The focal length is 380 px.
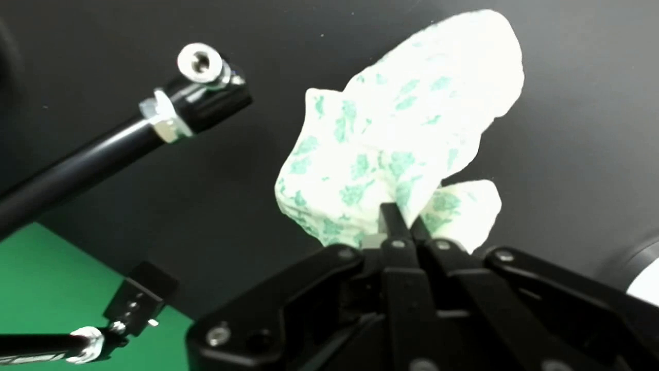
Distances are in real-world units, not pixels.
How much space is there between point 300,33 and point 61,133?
261 millimetres

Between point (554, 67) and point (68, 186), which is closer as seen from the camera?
point (68, 186)

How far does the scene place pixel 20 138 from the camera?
384 millimetres

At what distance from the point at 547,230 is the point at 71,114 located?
1.543 feet

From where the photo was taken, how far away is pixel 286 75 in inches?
13.22

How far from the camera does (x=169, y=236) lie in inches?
15.86

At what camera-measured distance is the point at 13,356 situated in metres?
0.250

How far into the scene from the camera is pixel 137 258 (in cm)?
41.7

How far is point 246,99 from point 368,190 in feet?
0.276

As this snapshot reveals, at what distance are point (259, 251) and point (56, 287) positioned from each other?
0.206 metres

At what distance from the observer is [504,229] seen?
36.1cm

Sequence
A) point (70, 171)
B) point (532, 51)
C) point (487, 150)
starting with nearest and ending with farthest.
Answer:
point (70, 171) → point (532, 51) → point (487, 150)

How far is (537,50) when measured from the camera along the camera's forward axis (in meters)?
0.309

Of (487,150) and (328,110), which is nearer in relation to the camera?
(328,110)

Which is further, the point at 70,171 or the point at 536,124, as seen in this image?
the point at 536,124

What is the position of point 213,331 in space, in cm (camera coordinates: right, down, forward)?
(-2.7, 3.3, 8.6)

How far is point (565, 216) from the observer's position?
1.150ft

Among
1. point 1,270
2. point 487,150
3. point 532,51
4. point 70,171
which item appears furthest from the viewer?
point 1,270

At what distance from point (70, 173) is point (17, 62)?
0.855ft

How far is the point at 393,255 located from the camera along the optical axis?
12.1cm

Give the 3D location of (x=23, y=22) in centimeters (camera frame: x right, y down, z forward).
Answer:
(-28.1, -15.0, 34.6)

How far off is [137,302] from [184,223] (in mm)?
94

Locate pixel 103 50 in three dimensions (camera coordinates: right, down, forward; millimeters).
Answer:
(-208, -126, 346)
